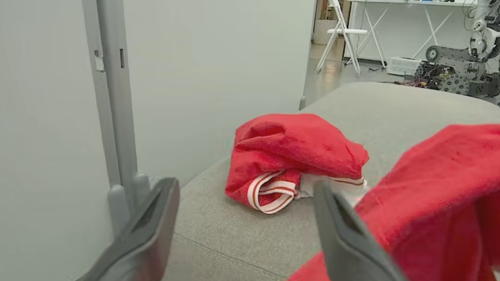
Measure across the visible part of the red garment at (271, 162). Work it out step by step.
Physical size ≈ 14.7 cm
Edge pixels: (228, 176), (347, 139)
Apparent size = sqrt((347 - 228)^2 + (176 - 139)^2) = 125 px
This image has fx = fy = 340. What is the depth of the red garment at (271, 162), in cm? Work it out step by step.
Distance from the camera = focal length * physical size / apparent size = 340 * 14.7 / 125 = 40.0 cm
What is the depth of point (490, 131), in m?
0.135
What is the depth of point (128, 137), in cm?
68.5
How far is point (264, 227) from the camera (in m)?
0.387
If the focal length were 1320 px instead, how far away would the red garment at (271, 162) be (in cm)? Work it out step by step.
Distance from the camera = focal length * physical size / apparent size = 1320 * 14.7 / 125 = 155.2 cm
